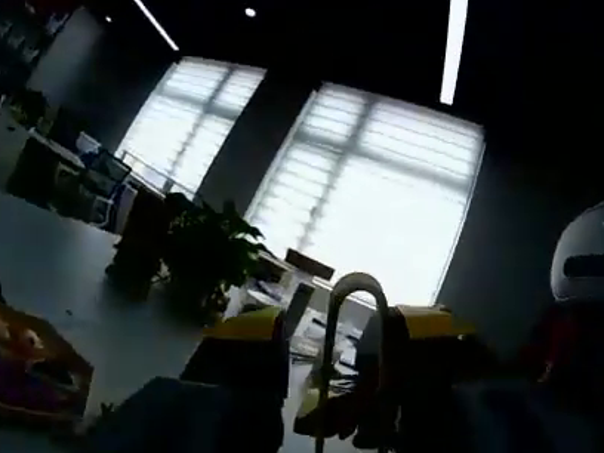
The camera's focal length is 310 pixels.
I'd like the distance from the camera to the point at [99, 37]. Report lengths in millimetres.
3450 millimetres
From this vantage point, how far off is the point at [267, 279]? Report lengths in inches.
76 inches
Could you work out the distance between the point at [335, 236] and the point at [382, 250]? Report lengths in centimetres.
41 centimetres
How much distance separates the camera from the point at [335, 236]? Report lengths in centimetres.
256 centimetres
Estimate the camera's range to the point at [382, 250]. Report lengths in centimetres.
243 centimetres
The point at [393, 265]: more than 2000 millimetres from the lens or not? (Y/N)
Y
